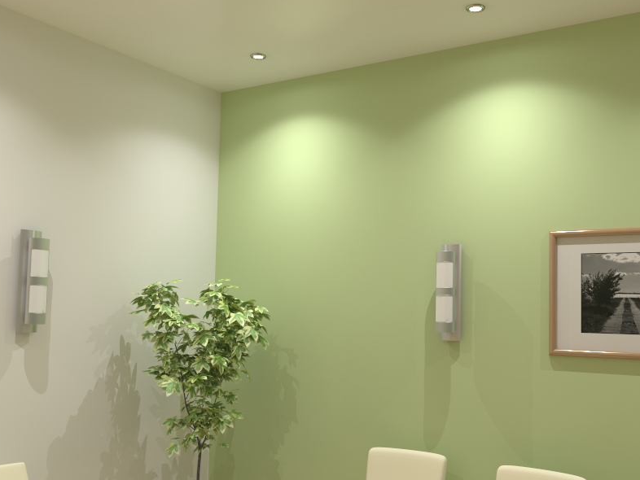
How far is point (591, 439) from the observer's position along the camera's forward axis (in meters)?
3.81

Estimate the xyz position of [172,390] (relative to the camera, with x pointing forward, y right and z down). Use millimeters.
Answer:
(4410, -903, 919)

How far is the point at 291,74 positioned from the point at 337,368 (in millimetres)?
2062

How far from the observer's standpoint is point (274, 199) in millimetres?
5189

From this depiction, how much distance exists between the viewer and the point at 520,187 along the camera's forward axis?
4174mm

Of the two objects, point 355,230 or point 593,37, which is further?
point 355,230

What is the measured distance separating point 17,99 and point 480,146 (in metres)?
2.68

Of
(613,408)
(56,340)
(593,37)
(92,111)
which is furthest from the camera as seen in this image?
(92,111)

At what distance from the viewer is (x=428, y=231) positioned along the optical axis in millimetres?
4476

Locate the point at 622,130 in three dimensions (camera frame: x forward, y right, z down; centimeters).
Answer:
(389, 164, -59)

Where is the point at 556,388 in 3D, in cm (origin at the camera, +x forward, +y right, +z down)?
(394, 131, 82)

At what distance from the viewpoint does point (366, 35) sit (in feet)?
14.3

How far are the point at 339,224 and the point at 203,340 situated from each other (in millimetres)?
1182

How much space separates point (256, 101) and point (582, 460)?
329 centimetres

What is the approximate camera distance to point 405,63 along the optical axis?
4691 mm

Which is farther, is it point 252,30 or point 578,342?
point 252,30

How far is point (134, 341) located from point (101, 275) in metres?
0.51

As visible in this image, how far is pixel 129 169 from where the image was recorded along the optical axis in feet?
15.8

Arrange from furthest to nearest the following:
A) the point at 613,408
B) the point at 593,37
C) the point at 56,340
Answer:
the point at 56,340
the point at 593,37
the point at 613,408

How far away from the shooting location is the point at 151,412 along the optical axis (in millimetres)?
4872

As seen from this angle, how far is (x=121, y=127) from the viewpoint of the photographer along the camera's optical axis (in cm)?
476

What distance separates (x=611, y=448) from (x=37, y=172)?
11.6 feet
